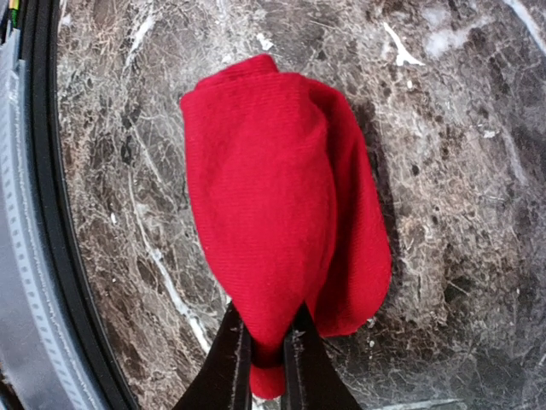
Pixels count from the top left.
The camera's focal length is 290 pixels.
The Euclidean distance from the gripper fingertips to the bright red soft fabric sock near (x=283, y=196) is 4 cm.
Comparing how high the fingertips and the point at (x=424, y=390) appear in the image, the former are higher.
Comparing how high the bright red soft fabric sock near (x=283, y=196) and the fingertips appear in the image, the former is higher.
